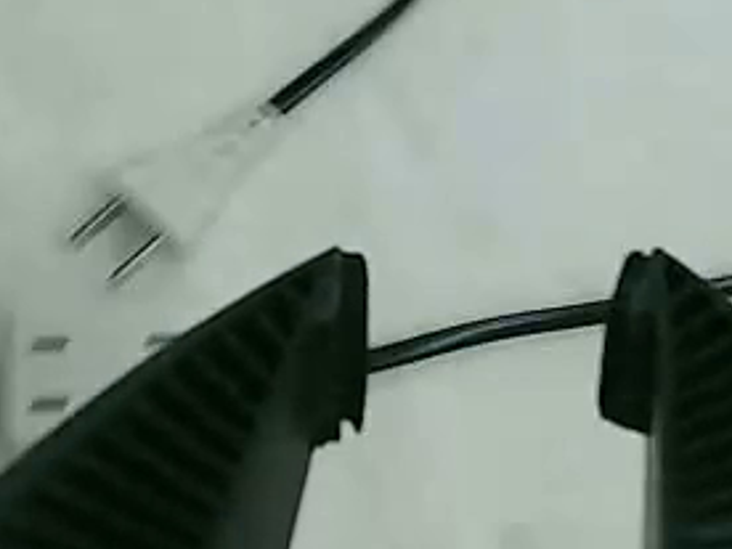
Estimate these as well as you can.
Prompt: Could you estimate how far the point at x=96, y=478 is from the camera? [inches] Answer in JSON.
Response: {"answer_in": 3.9}

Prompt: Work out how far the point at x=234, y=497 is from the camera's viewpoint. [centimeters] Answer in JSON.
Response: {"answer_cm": 10.1}

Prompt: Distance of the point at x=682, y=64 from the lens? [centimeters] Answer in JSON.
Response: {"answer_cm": 28.8}

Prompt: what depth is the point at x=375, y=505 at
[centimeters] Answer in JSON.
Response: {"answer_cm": 26.0}

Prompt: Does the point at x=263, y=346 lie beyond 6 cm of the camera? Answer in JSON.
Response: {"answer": true}

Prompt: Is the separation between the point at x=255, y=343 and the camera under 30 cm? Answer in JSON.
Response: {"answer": true}

